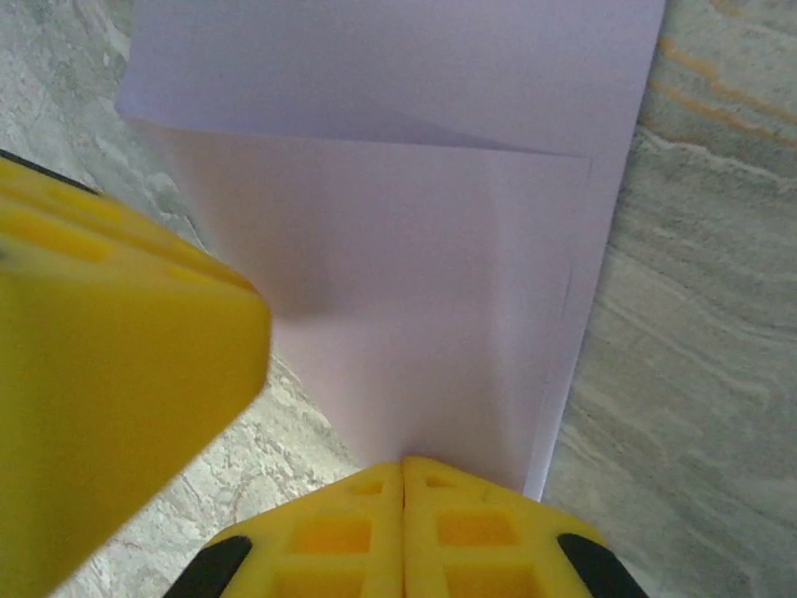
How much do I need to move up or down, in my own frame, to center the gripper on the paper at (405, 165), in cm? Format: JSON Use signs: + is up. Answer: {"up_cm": 6}
